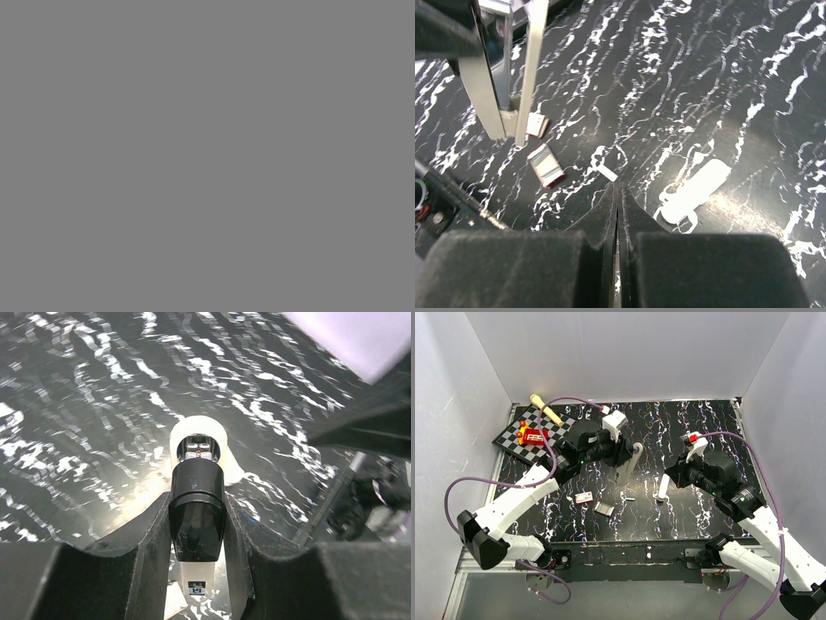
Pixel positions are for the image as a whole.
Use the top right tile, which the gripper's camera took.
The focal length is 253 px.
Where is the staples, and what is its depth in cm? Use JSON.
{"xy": [608, 172], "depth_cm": 40.9}
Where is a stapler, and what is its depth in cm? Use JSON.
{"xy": [492, 96], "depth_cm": 18.3}
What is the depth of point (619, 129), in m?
0.42
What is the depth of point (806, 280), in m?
0.30
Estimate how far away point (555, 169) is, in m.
0.43
